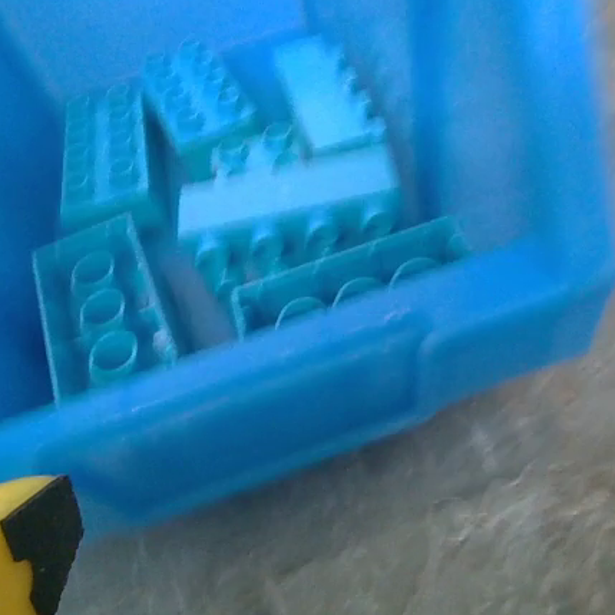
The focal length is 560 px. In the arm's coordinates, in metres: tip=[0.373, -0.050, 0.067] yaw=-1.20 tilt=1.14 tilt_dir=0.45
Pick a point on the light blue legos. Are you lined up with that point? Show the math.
Light blue legos: pixel (244, 197)
Going straight down, the gripper lands at: (387, 571)
Error right in the image ≈ -0.033 m
Error up in the image ≈ 0.093 m
Image right, in the arm's axes = (cos(yaw), sin(yaw)) = (cos(-1.20), sin(-1.20)) = (0.362, -0.932)
Image up, in the arm's axes = (-sin(yaw), cos(yaw)) = (0.932, 0.362)
Move = error right · image right + error up · image up = -0.033 · (0.362, -0.932) + 0.093 · (0.932, 0.362) = (0.075, 0.064) m
Target = tip + move = (0.373, -0.050) + (0.075, 0.064) = (0.448, 0.014) m
Distance to move = √(0.075² + 0.064²) = 0.099 m
Lined up (within 0.02 m)? 0.099 ≥ 0.02, so no
